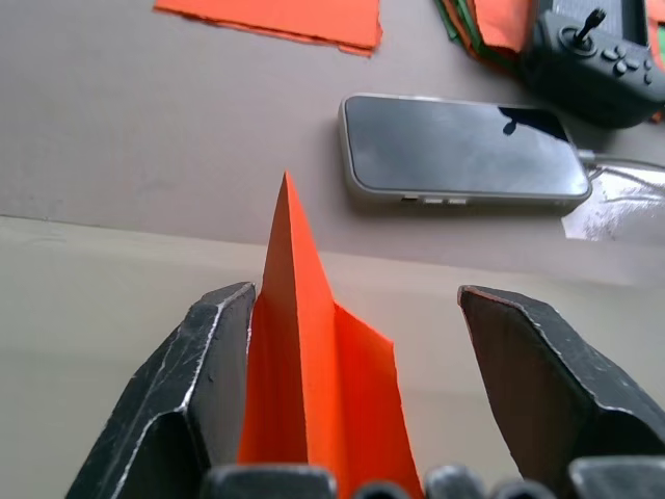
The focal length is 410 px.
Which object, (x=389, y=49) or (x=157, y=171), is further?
(x=389, y=49)

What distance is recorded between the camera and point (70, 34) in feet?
0.706

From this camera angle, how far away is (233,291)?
9.5 cm

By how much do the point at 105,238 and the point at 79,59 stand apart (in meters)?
0.106

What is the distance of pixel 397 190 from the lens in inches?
7.33

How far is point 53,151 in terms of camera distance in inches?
7.24

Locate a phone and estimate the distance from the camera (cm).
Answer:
[462,149], 20.7 cm

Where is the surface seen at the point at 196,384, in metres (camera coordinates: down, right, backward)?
(0.021, -0.021, -0.062)

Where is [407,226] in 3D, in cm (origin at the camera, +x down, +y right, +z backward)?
(-1.0, 3.6, -19.9)

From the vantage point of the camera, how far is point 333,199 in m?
0.197

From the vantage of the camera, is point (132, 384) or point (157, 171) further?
point (157, 171)

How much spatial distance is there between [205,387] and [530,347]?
0.056 meters

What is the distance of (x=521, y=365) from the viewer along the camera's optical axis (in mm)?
75

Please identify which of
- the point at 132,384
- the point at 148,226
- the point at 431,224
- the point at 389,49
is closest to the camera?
the point at 132,384

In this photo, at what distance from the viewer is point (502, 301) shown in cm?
8.4

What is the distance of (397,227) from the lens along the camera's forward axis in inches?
7.77

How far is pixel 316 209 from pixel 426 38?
153 millimetres
